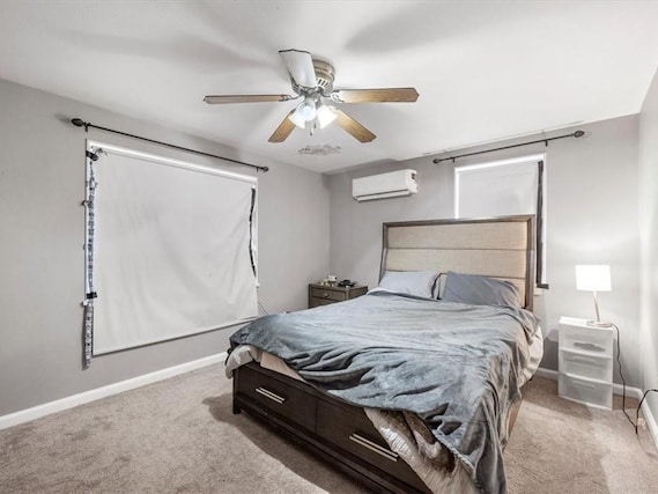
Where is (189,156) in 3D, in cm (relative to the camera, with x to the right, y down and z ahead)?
(-147, -94, 326)

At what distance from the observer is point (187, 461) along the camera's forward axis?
1849 mm

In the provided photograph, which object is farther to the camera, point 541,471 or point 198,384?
point 198,384

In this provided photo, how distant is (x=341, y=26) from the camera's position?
169 centimetres

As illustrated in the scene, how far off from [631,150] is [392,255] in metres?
2.44

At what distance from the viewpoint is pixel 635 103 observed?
105 inches

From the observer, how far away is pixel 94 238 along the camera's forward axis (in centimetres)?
258

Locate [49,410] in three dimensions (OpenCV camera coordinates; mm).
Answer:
(-2134, 1242, 2319)

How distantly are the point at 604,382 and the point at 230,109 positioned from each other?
12.2 ft

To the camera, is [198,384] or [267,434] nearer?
[267,434]

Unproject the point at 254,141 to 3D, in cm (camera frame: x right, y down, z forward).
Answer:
(-83, -117, 349)

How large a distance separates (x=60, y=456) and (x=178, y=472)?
2.59 ft

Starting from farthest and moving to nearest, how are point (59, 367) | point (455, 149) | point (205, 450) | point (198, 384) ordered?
1. point (455, 149)
2. point (198, 384)
3. point (59, 367)
4. point (205, 450)

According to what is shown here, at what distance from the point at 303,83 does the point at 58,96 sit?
2.06 metres

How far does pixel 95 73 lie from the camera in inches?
83.2

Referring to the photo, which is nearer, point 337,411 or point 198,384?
point 337,411

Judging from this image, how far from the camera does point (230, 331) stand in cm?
366

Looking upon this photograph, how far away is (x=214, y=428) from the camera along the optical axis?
85.9 inches

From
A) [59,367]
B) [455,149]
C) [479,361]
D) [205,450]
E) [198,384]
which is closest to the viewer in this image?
[479,361]

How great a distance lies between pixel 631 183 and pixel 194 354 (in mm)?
4402

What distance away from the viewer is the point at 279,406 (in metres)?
2.03

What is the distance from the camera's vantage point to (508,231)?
11.2 feet

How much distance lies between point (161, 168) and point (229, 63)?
1.48 meters
